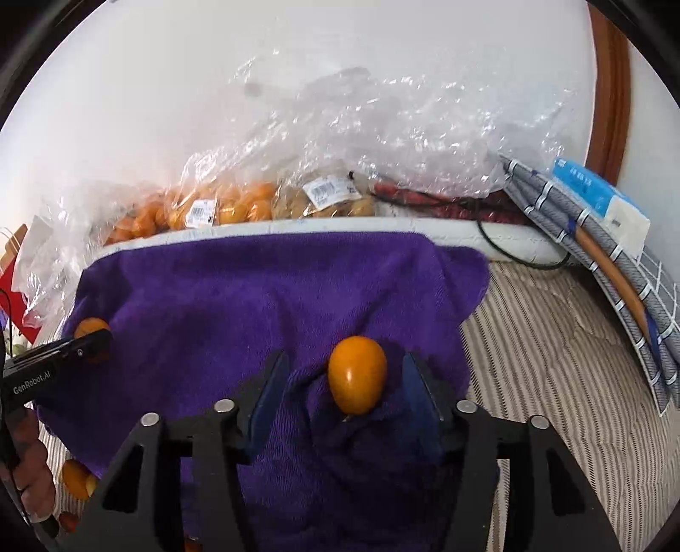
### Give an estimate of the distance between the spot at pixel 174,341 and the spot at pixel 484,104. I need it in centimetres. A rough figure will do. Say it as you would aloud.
forty centimetres

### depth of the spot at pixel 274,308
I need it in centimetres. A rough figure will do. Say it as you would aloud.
nineteen centimetres

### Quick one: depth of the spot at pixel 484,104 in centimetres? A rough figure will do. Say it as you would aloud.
twenty-two centimetres

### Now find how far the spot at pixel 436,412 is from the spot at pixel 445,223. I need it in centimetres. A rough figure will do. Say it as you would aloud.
eighteen centimetres

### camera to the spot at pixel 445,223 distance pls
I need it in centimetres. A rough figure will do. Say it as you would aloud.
twenty-one centimetres

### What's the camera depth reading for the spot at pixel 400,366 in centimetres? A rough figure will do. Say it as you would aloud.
fifteen centimetres

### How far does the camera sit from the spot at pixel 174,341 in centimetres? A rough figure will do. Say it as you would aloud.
seventeen centimetres

